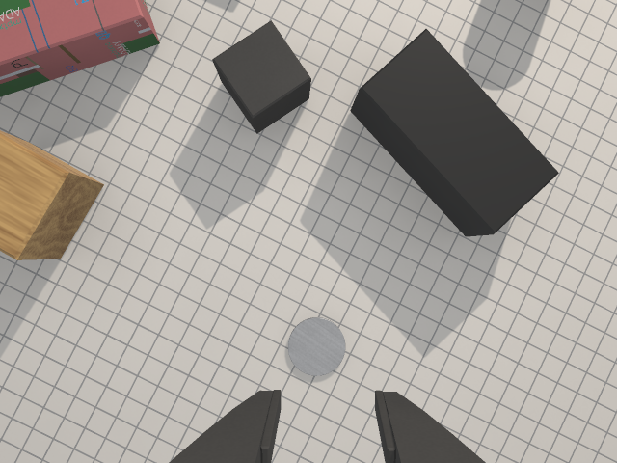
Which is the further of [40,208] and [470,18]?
[470,18]

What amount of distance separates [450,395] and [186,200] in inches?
5.45

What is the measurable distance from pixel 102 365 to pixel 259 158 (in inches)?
4.23

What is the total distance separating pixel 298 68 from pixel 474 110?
0.067m

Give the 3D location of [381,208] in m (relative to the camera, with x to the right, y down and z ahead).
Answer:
(0.031, -0.010, 0.215)

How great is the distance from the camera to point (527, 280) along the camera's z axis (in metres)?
0.216

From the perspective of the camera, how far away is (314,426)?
8.27 inches

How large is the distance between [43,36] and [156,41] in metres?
0.043

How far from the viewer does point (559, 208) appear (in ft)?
0.713

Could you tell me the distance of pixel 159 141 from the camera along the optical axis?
0.213m

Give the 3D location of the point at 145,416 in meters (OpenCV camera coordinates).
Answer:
(-0.067, 0.076, 0.208)

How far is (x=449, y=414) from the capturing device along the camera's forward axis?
0.696 ft

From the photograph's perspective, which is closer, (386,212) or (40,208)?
(40,208)

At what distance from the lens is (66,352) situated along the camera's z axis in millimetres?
208

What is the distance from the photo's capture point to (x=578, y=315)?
0.216 metres

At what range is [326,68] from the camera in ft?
0.709
